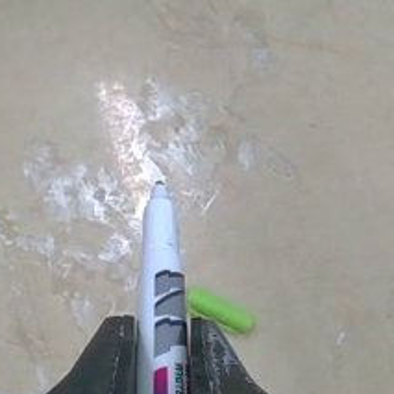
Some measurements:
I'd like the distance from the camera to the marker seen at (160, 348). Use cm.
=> Approximately 12.8 cm
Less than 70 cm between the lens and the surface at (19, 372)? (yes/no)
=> Yes
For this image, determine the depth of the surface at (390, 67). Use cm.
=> Approximately 50.5 cm
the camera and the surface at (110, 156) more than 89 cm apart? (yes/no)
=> No
